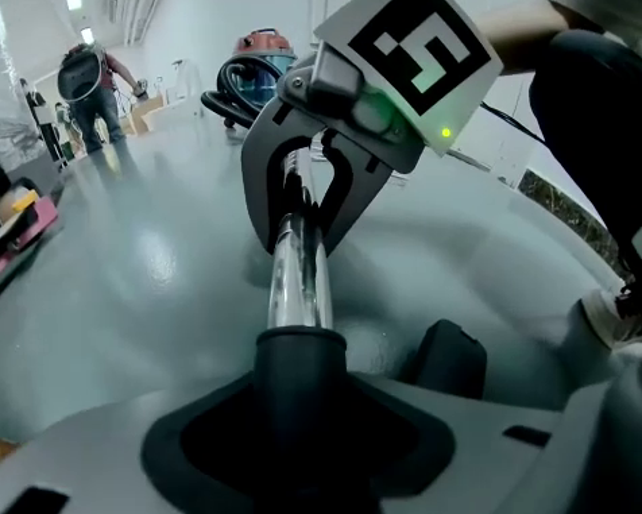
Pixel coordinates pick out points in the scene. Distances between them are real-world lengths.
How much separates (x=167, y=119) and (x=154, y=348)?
3.030 m

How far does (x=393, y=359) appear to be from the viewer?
15.5 centimetres

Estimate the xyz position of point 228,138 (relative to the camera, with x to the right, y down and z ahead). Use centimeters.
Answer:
(-34.1, -46.5, 68.0)

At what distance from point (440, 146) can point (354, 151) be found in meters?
0.055

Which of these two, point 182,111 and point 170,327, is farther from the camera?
point 182,111

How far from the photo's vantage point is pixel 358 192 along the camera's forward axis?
0.485 feet

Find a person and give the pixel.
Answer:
(108, 108)

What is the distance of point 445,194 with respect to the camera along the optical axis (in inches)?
16.60

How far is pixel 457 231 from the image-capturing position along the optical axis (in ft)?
1.037

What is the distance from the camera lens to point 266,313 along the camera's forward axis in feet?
0.566

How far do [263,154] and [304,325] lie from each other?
11.1 cm

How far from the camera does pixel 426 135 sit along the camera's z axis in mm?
102

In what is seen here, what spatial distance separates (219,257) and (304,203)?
4.99 inches

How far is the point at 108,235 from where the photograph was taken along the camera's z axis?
0.231 m

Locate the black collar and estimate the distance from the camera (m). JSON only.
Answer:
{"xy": [300, 366], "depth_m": 0.084}

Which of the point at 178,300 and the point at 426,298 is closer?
the point at 178,300

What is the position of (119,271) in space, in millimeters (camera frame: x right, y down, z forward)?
(-251, 13, 183)

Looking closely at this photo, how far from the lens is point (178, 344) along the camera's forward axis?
0.452 ft

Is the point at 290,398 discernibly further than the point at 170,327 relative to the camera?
No
